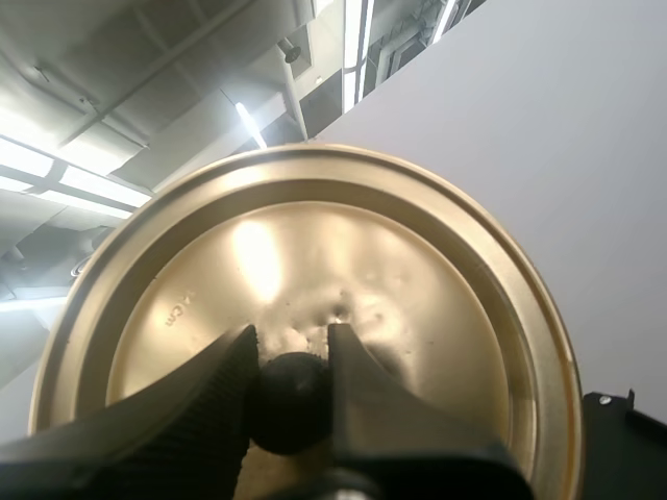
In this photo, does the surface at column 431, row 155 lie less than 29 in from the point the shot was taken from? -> Yes.
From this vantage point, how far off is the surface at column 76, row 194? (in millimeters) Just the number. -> 2156
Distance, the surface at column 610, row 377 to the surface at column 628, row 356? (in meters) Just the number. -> 0.031
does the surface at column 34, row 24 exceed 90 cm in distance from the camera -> Yes.
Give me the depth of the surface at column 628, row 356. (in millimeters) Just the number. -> 449
